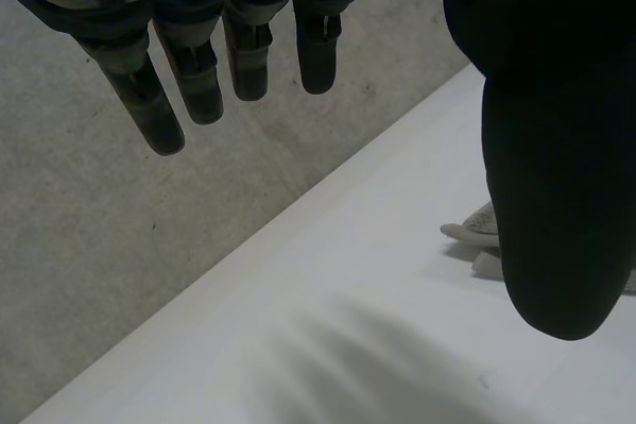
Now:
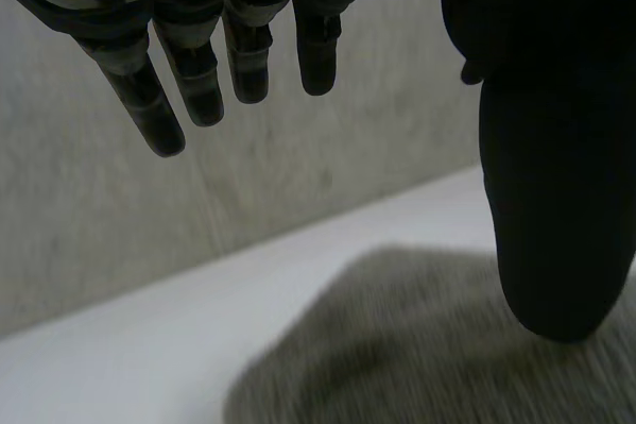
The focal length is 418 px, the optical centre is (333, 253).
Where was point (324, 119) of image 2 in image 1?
[351, 33]
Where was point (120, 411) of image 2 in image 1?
[315, 307]
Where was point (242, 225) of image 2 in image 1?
[308, 160]
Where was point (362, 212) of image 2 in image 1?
[414, 113]
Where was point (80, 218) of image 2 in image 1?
[166, 194]
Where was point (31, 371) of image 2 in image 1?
[194, 325]
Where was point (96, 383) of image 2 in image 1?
[268, 305]
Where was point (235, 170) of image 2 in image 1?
[286, 108]
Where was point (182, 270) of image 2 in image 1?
[268, 218]
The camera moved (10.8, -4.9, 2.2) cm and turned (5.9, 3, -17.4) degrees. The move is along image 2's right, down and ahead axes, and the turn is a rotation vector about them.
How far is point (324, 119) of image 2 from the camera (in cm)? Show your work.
Match in image 1: (351, 33)
Lens distortion: small
Without the rotation = (351, 33) rotated by (-5.9, -3, 17.4) degrees = (385, 97)
Shift in x = 385 - 324 = 61 px
Pixels from centre = 385 - 333 = 52 px
Depth = (focal length * move right - pixels from centre * move ahead) / shift = (418 * 10.8 - 52 * 2.2) / 61 = (4514.4 - 114.4) / 61 = 4400 / 61 = 72.1 cm
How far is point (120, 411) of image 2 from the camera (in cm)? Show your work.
Match in image 1: (315, 307)
Lens distortion: small
Without the rotation = (315, 307) rotated by (-5.9, -3, 17.4) degrees = (271, 340)
Shift in x = 271 - 120 = 151 px
Pixels from centre = 271 - 333 = -62 px
Depth = (focal length * move right - pixels from centre * move ahead) / shift = (418 * 10.8 - (-62) * 2.2) / 151 = (4514.4 - (-136.4)) / 151 = 4650.8 / 151 = 30.8 cm
